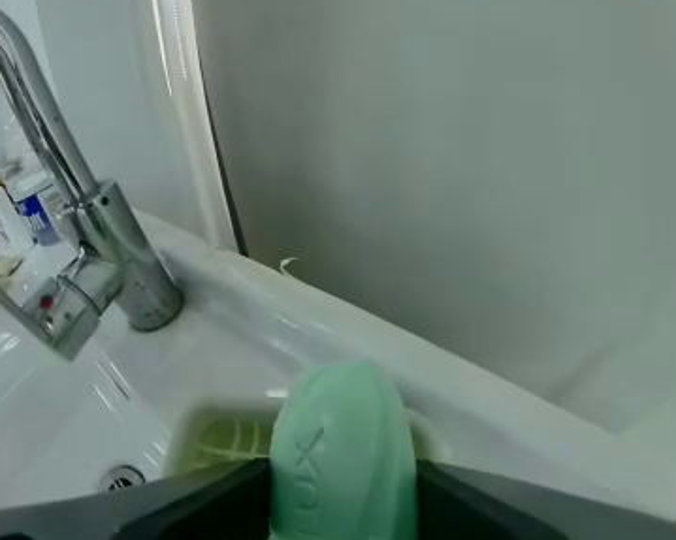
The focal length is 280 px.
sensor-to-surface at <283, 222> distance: 49.0 cm
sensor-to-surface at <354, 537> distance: 5.8 cm
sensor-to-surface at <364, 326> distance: 15.2 cm
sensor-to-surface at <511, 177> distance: 25.2 cm
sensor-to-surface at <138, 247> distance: 17.0 cm
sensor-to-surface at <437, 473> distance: 6.7 cm
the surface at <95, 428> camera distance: 16.5 cm
